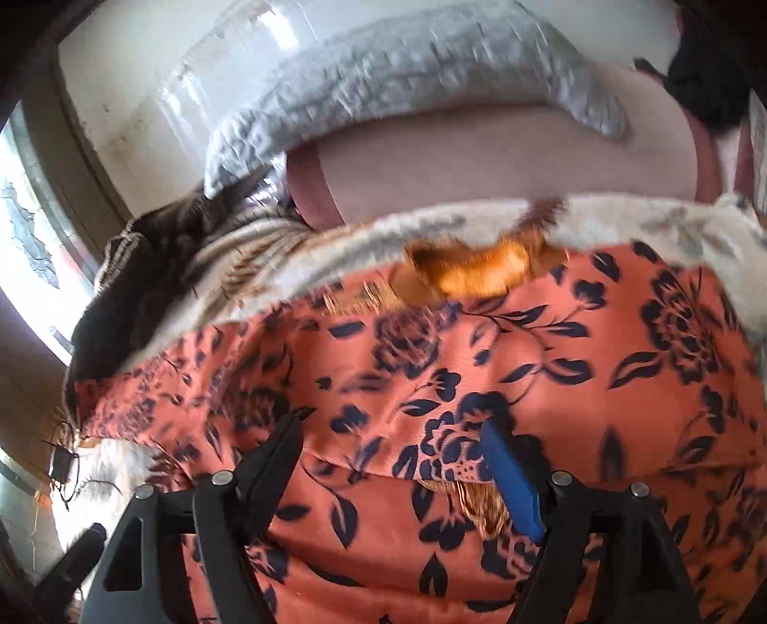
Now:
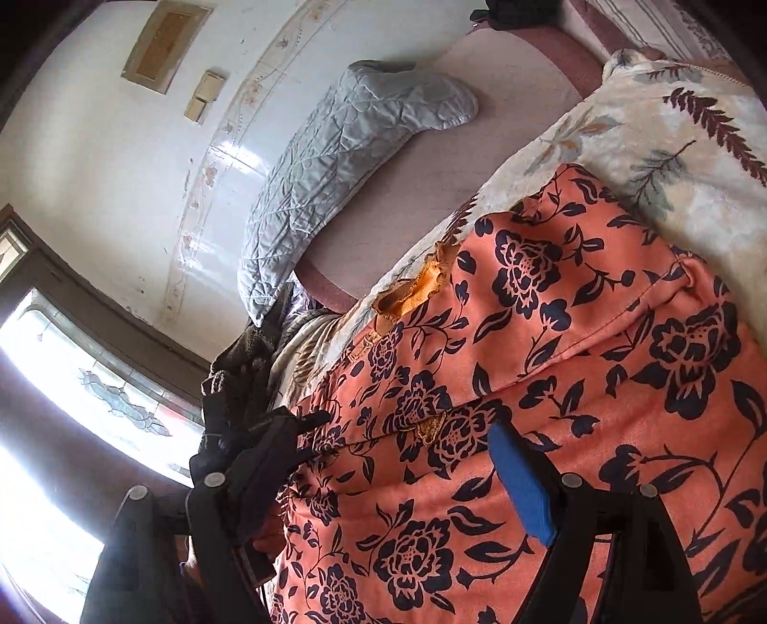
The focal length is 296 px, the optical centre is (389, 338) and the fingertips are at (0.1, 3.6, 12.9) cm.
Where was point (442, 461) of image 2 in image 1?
[511, 572]
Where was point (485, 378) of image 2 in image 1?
[619, 456]
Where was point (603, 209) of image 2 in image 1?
[737, 341]
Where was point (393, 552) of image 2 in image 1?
out of view
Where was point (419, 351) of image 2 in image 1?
[486, 354]
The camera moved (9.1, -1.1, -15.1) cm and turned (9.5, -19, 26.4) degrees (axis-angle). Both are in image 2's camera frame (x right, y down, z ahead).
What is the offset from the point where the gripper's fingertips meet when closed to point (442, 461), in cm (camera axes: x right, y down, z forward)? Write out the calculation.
In image 1: (511, 572)
Lens distortion: too large to triangulate
Estimated depth ≈ 20.2 cm
Right of the camera ≈ 4.0 cm
Down from the camera ≈ 9.1 cm
From the fingertips = (right, down, depth) − fingertips = (4.0, 9.1, 20.2) − (0.1, 3.6, 12.9) = (3.9, 5.5, 7.3) cm
Between the fingers? no
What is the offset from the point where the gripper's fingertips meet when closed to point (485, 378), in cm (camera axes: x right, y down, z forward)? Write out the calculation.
In image 1: (619, 456)
Lens distortion: too large to triangulate
Estimated depth ≈ 19.4 cm
Right of the camera ≈ 6.7 cm
Down from the camera ≈ 2.8 cm
From the fingertips = (right, down, depth) − fingertips = (6.7, 2.8, 19.4) − (0.1, 3.6, 12.9) = (6.6, -0.8, 6.5) cm
Between the fingers? no
